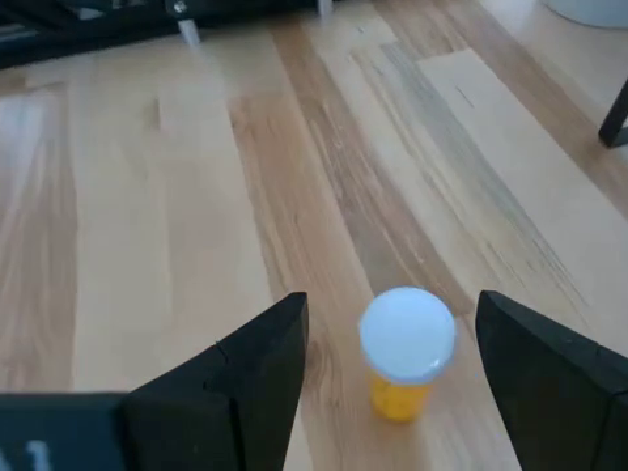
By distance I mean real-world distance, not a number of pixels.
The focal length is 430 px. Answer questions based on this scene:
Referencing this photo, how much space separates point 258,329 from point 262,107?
21.9 centimetres

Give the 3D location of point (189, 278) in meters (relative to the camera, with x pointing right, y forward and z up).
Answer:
(-0.058, 0.205, -0.020)

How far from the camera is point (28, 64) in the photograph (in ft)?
1.102

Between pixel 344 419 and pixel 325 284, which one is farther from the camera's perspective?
pixel 325 284

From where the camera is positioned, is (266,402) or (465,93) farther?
(465,93)

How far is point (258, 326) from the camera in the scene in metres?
0.083

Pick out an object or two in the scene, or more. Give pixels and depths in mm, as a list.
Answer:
- small orange medicine bottle (407, 347): 110 mm

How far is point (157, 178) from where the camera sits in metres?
0.247

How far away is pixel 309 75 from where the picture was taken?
11.49 inches

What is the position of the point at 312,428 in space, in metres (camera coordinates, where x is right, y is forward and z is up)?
(0.000, 0.158, -0.072)

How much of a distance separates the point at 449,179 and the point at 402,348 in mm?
136

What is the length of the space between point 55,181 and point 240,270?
13.3 cm

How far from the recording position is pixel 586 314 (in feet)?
0.554

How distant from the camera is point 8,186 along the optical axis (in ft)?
0.843

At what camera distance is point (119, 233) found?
226 mm

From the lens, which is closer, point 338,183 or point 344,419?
point 344,419

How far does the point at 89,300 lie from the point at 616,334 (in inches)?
9.15

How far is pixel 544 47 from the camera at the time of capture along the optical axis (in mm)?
284
